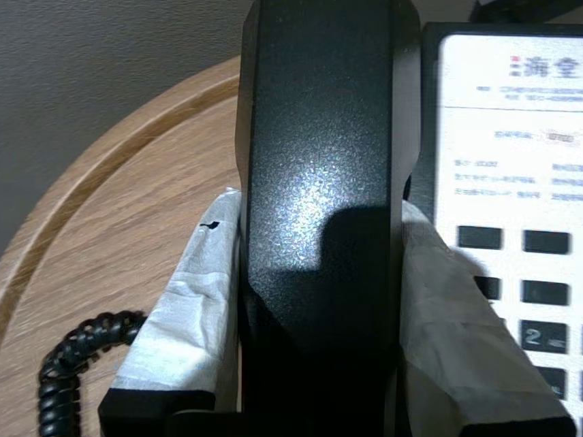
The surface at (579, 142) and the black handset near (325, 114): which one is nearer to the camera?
The black handset near (325, 114).
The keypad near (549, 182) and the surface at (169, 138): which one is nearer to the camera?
The keypad near (549, 182).
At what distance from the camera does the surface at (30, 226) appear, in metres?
0.217 m.
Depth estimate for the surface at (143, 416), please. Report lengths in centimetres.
5.9 cm.
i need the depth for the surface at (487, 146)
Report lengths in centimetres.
15.7 cm.
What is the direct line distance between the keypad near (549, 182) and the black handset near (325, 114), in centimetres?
10.2 cm.
